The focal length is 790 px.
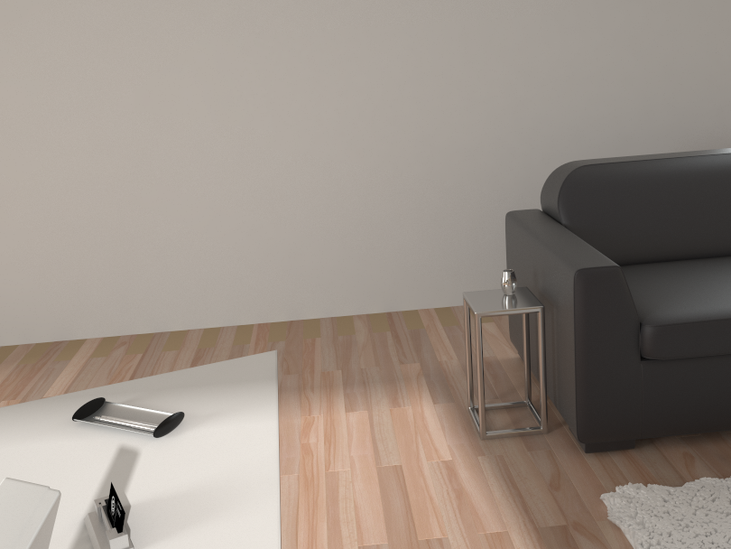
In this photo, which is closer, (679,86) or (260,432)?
(260,432)

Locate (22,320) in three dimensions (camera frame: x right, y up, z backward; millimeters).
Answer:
(-1747, -228, -4077)

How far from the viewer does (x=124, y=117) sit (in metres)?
3.83

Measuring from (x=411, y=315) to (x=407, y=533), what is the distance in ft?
6.05

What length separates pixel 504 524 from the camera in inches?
93.4

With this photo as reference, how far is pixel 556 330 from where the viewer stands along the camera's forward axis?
275 centimetres

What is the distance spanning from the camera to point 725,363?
8.56ft

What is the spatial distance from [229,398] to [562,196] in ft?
6.19

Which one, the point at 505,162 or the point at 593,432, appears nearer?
the point at 593,432

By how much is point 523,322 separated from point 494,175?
4.18ft

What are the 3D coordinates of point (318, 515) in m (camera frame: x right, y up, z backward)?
(-0.14, -0.72, -2.48)

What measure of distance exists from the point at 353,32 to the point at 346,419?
1.86 meters

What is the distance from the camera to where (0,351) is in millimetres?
4033

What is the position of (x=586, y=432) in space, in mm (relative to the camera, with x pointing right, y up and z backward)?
(716, -510, -2643)

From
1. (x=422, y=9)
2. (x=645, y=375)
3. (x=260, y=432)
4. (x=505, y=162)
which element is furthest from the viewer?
(x=505, y=162)

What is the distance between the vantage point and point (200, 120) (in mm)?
3855

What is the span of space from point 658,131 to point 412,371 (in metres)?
1.82

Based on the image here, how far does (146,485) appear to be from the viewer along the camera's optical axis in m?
1.35

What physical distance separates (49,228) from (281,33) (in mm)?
1511

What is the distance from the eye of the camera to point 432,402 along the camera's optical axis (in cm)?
316

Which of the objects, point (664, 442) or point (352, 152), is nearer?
point (664, 442)

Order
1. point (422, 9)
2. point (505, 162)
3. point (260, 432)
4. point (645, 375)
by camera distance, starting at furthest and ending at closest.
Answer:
1. point (505, 162)
2. point (422, 9)
3. point (645, 375)
4. point (260, 432)

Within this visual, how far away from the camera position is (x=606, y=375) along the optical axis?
8.48ft
